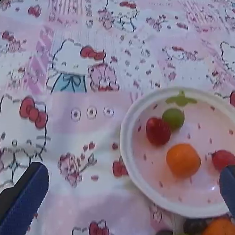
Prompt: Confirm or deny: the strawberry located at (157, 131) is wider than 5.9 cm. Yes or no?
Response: no

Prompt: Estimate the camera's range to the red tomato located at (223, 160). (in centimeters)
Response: 27.4 cm

